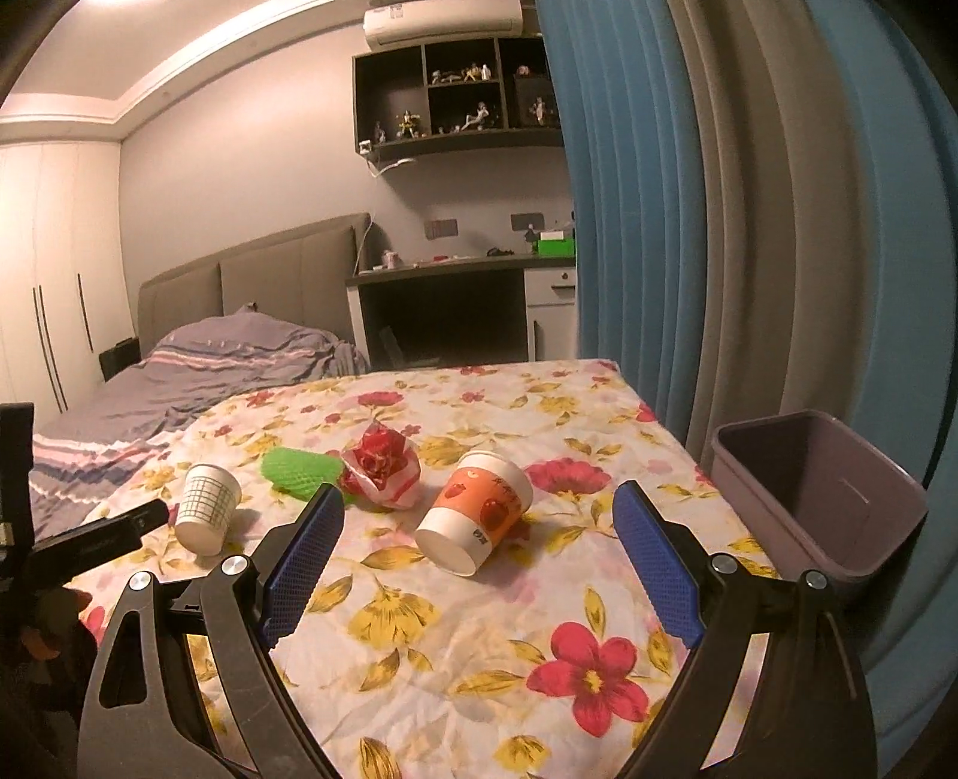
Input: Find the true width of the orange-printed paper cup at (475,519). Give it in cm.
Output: 5.8cm
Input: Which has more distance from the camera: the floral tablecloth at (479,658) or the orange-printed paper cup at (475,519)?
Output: The orange-printed paper cup
